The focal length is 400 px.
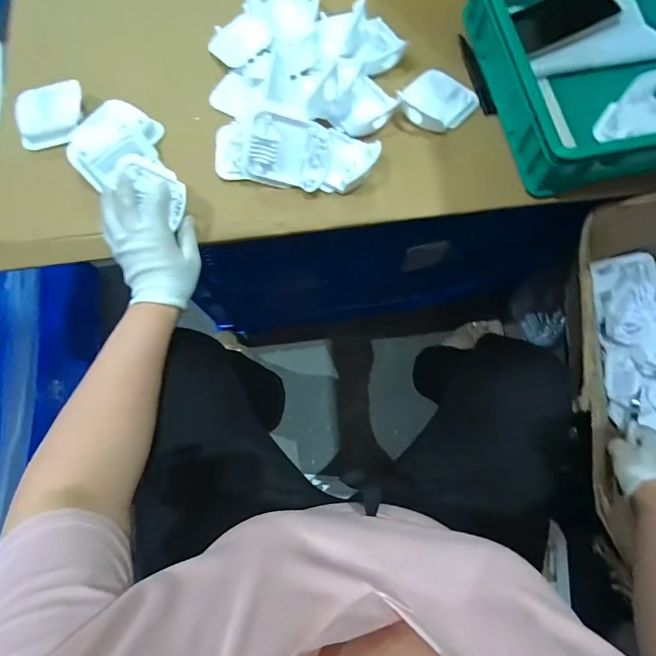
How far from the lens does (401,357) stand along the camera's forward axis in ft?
3.181

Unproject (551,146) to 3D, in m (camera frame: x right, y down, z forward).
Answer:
(0.238, -0.193, 0.423)

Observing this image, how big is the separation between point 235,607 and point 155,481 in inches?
9.74

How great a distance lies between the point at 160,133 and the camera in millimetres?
528

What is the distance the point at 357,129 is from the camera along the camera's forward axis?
0.518m

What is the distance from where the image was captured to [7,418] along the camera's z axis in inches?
24.90

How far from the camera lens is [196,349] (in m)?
0.537

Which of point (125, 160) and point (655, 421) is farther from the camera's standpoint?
point (655, 421)

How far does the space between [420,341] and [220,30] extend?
724 mm

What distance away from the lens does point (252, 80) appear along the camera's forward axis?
0.513 meters

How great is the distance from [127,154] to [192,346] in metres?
0.246

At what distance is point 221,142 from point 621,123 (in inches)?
19.86

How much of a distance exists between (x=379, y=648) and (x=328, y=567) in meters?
0.056

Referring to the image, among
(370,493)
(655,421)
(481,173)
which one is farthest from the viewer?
(655,421)

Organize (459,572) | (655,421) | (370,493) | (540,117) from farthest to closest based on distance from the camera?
(655,421)
(540,117)
(370,493)
(459,572)

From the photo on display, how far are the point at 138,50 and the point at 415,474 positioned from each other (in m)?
0.756

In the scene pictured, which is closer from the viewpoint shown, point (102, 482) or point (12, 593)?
point (12, 593)

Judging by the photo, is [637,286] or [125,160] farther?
[637,286]

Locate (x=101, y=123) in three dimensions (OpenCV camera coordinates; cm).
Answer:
(-27.4, -24.7, 47.9)

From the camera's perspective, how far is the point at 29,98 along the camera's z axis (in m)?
0.489

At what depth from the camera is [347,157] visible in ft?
1.632

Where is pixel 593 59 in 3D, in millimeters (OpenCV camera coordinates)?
(381, -386, 568)

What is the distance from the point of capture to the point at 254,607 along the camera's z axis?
0.755 feet
